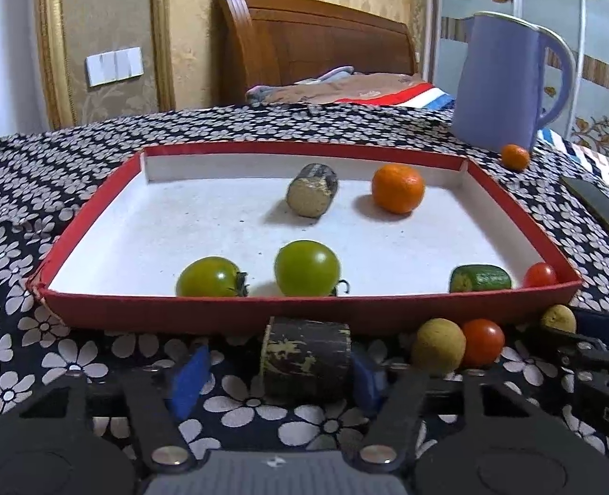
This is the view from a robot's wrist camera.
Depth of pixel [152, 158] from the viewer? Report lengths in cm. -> 29.4cm
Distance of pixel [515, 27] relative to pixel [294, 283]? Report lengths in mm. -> 536mm
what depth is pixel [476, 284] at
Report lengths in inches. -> 7.0in
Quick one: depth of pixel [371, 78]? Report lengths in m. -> 1.541m
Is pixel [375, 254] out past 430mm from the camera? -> no
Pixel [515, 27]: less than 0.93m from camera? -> yes
